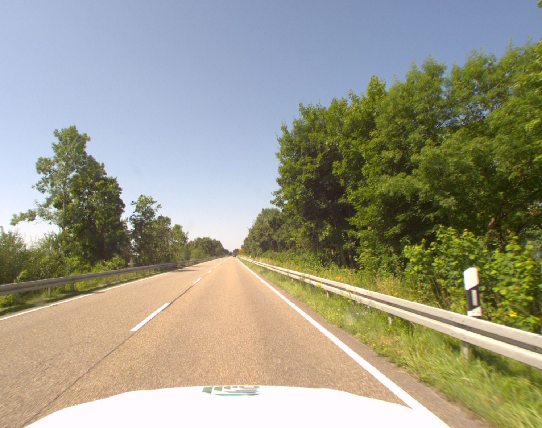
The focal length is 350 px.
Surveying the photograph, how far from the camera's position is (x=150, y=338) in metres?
6.06

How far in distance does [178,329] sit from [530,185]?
559 inches

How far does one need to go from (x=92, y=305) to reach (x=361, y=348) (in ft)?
27.7

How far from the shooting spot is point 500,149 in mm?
12741

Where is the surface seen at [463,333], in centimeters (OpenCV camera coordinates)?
(223, 140, 435)

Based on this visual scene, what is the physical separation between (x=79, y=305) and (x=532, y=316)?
11219 mm

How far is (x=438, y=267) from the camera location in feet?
28.2

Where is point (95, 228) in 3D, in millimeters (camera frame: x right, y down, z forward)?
(-19026, 1509, 35779)

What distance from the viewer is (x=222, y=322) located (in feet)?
24.9

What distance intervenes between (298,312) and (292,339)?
2.73 metres

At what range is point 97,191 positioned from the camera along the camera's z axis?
41.8 m

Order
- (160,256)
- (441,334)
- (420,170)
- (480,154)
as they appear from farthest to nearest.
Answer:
(160,256)
(480,154)
(420,170)
(441,334)

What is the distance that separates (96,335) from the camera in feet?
20.3

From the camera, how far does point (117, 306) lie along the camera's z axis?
10095 mm

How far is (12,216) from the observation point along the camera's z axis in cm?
3250

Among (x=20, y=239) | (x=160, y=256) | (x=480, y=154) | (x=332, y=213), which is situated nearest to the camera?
(x=480, y=154)

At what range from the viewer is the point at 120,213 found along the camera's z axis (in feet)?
149

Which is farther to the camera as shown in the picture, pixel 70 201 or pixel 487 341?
pixel 70 201

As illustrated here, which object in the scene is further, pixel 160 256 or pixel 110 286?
pixel 160 256

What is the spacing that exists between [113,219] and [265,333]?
33.4 m

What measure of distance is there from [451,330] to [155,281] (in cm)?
1857

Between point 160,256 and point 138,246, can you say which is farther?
point 160,256

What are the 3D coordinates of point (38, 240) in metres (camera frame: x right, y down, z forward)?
(-13.33, 1.43, 18.53)
